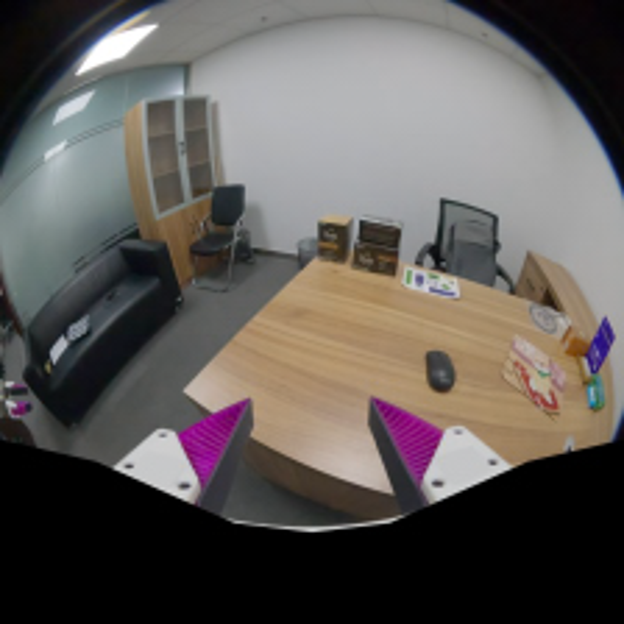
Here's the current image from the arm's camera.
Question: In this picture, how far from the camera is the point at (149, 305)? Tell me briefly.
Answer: About 146.0 centimeters from the camera.

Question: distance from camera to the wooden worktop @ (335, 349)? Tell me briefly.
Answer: 54.0 centimeters from the camera.

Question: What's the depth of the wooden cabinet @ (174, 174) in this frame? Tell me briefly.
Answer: Roughly 150.1 centimeters.

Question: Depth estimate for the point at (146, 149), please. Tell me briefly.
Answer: 111.5 centimeters from the camera.

